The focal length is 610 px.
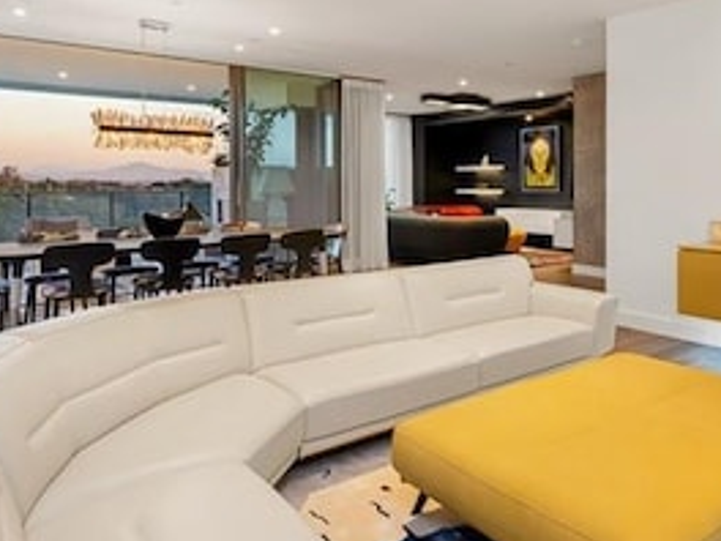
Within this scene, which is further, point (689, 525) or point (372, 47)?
point (372, 47)

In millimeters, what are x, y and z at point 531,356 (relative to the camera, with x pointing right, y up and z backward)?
(1025, -476, -3517)

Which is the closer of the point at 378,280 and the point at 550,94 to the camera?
the point at 378,280

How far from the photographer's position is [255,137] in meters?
8.63

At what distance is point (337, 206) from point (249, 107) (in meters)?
1.83

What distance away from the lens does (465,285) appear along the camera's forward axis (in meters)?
3.98

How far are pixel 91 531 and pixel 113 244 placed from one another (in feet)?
12.7

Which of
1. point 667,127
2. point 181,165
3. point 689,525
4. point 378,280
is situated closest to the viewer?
point 689,525

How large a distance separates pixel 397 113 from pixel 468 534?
11.4 meters

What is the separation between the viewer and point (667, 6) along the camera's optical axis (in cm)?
469

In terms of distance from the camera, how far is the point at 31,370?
238 cm

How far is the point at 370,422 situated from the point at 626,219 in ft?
11.4

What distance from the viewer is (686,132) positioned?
4.68 m

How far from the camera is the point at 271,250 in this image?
7.03 metres

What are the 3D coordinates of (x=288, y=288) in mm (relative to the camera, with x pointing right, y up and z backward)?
(-329, -60, -3479)

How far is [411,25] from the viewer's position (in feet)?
19.5

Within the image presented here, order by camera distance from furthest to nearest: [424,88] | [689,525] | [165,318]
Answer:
[424,88], [165,318], [689,525]

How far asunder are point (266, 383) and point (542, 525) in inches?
60.2

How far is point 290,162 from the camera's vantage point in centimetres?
901

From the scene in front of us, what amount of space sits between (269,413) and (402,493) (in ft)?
2.22

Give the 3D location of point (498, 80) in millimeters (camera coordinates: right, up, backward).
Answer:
(2200, 2977, -8972)

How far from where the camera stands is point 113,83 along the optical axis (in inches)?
320

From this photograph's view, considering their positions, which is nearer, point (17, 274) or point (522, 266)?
point (522, 266)
